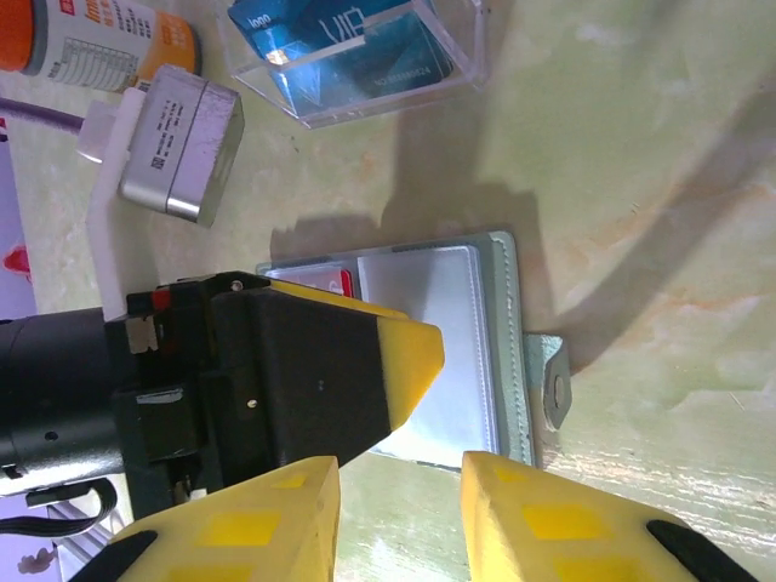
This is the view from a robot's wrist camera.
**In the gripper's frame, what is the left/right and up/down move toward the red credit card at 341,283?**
2.7 centimetres left and 2.2 centimetres down

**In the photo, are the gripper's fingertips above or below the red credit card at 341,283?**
below

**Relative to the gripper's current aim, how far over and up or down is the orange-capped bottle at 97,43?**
15.9 centimetres left and 8.8 centimetres up

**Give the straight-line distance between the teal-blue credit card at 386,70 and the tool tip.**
approximately 16.3 centimetres

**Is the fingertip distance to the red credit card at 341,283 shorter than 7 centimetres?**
no

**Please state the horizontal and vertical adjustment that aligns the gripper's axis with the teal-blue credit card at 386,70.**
0.4 centimetres left and 7.4 centimetres up

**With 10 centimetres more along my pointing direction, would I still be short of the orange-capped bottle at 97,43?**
yes

